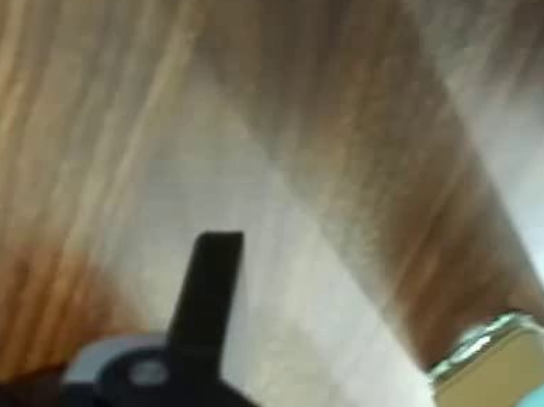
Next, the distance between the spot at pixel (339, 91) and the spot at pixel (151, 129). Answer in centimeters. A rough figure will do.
5
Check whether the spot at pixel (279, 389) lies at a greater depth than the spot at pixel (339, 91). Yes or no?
Yes.
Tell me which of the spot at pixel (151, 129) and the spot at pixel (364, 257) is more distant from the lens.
spot at pixel (364, 257)
